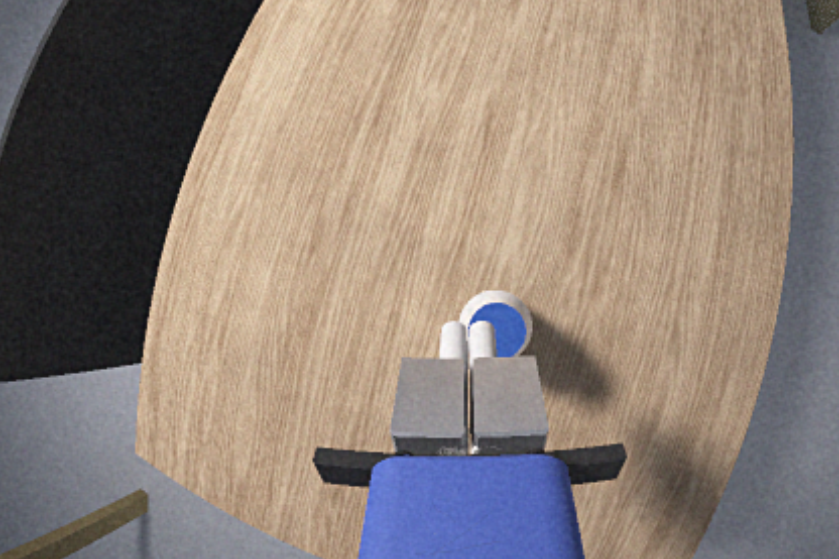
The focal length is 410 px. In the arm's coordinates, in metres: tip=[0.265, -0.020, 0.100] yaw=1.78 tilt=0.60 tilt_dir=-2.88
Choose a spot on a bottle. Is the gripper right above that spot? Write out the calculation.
Bottle: pixel (503, 319)
Spot straight below the gripper: (472, 328)
Error right in the image ≈ 0.016 m
Error up in the image ≈ 0.004 m
Image right, in the arm's axes = (cos(yaw), sin(yaw)) = (cos(1.78), sin(1.78)) = (-0.208, 0.978)
Image up, in the arm's axes = (-sin(yaw), cos(yaw)) = (-0.978, -0.208)
Move = error right * image right + error up * image up = 0.016 * (-0.208, 0.978) + 0.004 * (-0.978, -0.208) = (-0.007, 0.015) m
Target = tip + move = (0.265, -0.020) + (-0.007, 0.015) = (0.258, -0.005) m
Distance to move = sqrt((-0.007)^2 + 0.015^2) = 0.017 m
Lined up (within 0.02 m)? 0.017 < 0.02, so yes
